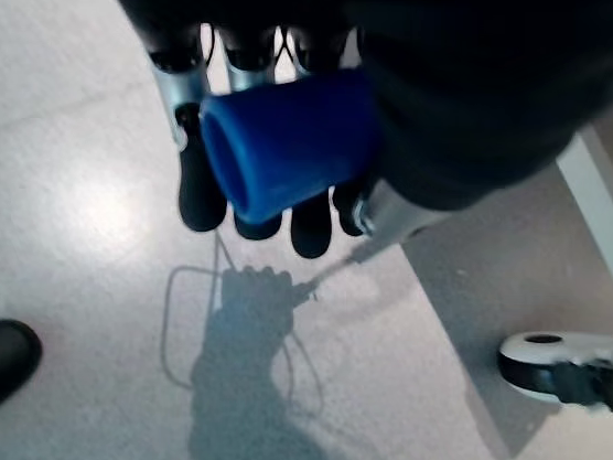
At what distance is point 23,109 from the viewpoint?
354 mm

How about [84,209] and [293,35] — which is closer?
[293,35]

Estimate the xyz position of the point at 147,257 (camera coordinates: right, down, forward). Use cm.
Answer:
(-16.8, 2.9, 36.3)

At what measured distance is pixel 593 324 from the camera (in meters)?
0.550

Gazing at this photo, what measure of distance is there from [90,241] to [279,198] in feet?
1.087

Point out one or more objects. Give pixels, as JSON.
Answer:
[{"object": "blue grip", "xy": [287, 142]}, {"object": "bed castor", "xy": [570, 368]}]

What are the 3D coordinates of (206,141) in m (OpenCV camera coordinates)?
(-0.028, -0.024, 0.098)

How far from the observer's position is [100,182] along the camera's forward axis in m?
0.364

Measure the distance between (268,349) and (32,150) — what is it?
31.5cm

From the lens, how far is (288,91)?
96 millimetres

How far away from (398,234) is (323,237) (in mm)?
37

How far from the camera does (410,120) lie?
6.9cm

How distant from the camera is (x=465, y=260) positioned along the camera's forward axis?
0.497m

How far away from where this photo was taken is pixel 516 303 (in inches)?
20.06

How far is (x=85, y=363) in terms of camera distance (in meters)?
0.322

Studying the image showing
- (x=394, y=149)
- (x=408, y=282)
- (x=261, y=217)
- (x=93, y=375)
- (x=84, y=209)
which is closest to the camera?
(x=394, y=149)

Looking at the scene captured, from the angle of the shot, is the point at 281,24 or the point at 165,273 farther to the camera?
the point at 165,273

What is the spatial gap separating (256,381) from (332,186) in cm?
33.0
